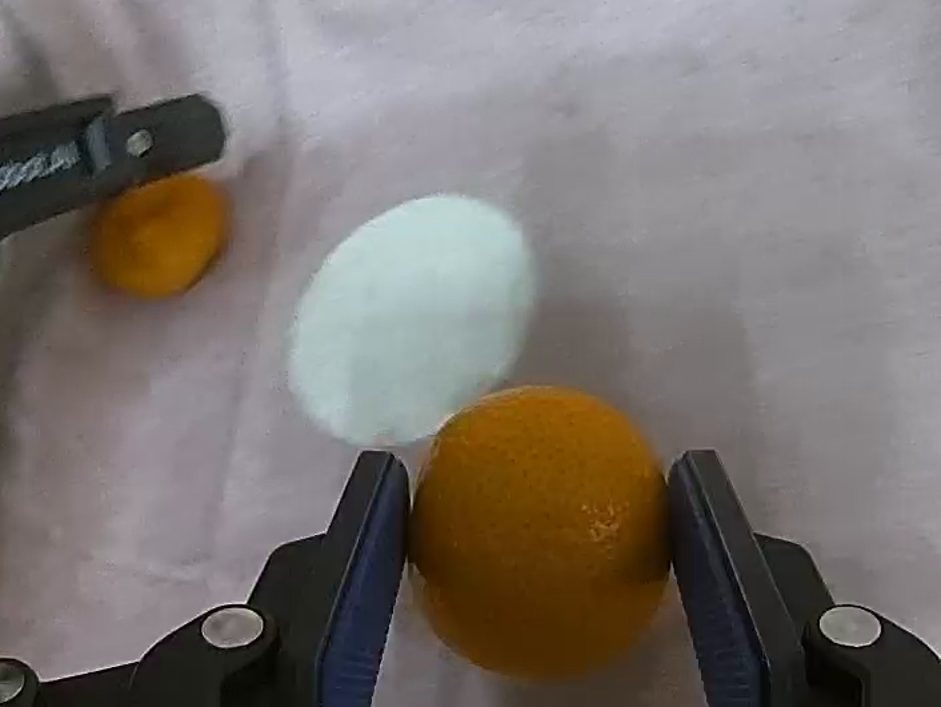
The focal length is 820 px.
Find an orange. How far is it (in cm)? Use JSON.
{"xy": [540, 516], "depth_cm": 10.4}
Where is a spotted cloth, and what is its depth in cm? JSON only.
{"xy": [888, 102], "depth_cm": 17.9}
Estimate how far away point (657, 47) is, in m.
0.218
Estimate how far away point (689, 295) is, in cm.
18.3
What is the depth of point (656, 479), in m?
0.114
